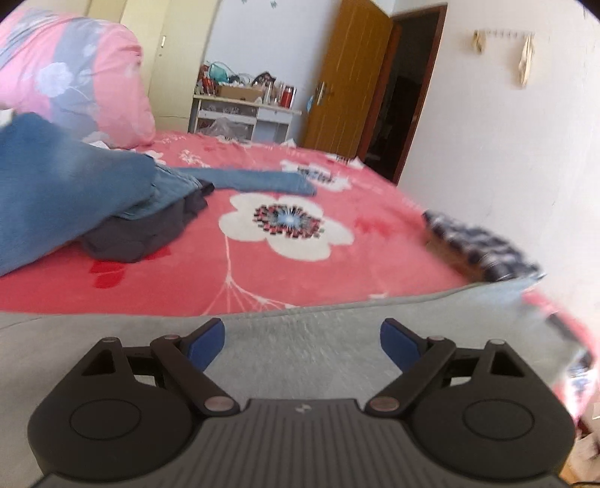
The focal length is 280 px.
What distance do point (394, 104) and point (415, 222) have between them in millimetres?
2695

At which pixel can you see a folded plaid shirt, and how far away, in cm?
(483, 244), 47.8 cm

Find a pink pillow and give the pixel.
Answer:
[75, 78]

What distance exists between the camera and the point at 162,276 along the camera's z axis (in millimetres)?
281

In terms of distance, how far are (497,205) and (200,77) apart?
7.306 feet

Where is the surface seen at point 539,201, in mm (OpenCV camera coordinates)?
(1264, -299, 1071)

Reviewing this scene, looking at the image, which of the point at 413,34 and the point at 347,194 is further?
the point at 413,34

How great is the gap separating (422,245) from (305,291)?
1.128 feet

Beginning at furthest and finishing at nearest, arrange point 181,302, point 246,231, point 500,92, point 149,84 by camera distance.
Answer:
point 149,84, point 500,92, point 246,231, point 181,302

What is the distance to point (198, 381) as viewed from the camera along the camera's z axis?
0.070 m

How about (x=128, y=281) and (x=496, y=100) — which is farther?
(x=496, y=100)

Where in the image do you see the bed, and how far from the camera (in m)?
(337, 273), 0.367 m

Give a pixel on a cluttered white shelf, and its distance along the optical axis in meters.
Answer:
(244, 112), 1.919 meters

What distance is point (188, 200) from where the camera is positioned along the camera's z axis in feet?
1.339

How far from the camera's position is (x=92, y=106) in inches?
19.77

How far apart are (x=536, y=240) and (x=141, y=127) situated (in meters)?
1.802

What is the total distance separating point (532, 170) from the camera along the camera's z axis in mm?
1088

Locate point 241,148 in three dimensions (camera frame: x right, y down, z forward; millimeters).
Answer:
(-216, -393, 942)

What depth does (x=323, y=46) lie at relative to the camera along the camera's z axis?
2.035 metres

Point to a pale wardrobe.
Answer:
[180,56]

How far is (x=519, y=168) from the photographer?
3.844ft

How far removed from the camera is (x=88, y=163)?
239 mm

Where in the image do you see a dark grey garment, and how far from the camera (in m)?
[138,236], 0.308 m
